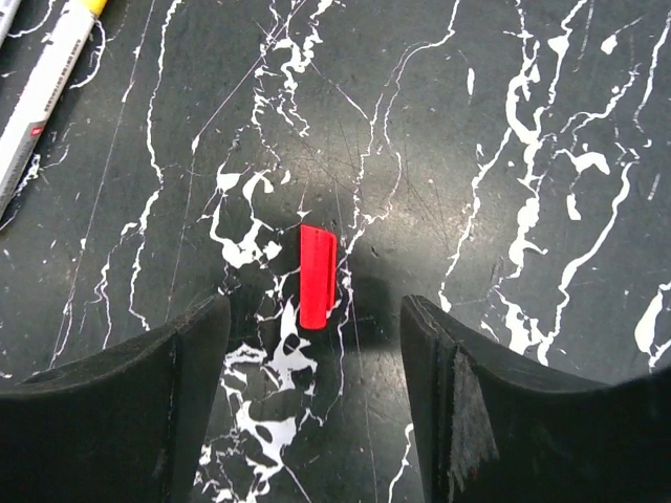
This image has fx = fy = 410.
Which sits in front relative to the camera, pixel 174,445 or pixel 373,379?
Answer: pixel 174,445
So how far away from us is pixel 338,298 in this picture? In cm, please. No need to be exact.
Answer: roughly 18 centimeters
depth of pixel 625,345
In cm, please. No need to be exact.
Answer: roughly 18 centimeters
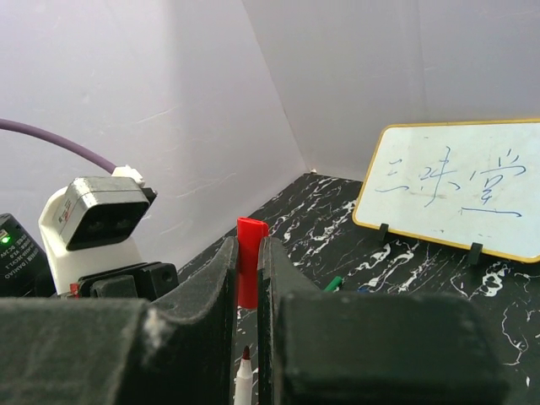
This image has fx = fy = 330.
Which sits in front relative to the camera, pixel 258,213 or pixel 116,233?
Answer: pixel 116,233
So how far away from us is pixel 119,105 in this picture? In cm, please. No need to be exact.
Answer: roughly 68 centimeters
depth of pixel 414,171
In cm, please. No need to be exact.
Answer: roughly 58 centimeters
